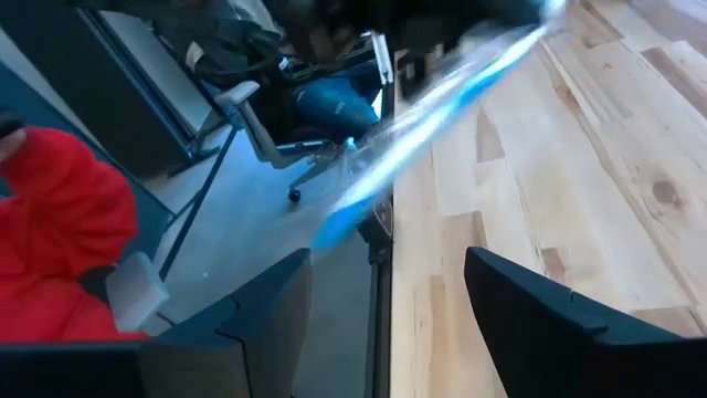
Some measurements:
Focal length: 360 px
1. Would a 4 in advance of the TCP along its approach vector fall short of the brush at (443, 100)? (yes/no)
No.
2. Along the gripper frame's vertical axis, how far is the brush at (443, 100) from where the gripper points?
1.6 in up.
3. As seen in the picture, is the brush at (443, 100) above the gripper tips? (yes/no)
Yes.
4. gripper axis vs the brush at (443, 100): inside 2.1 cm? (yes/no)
No.
